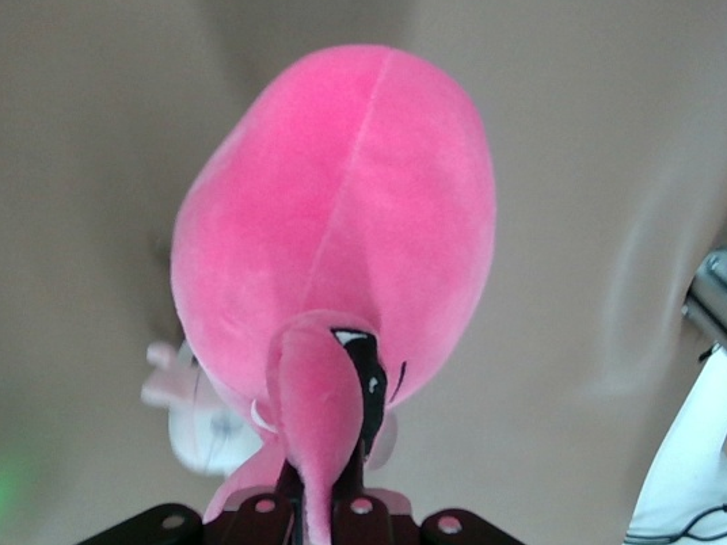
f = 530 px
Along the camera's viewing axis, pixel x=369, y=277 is 17.1 centimeters out.
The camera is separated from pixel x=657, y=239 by 49.7 centimeters.
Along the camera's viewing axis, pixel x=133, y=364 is 59.1 centimeters out.
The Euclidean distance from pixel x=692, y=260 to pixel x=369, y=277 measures 46.6 centimeters.
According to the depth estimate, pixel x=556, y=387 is 60.3 centimeters from the camera.
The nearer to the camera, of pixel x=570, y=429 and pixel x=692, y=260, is pixel x=692, y=260.
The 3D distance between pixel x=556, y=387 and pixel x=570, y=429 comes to 7.8 centimeters.
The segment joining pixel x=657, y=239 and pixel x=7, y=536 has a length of 97.4 centimeters.
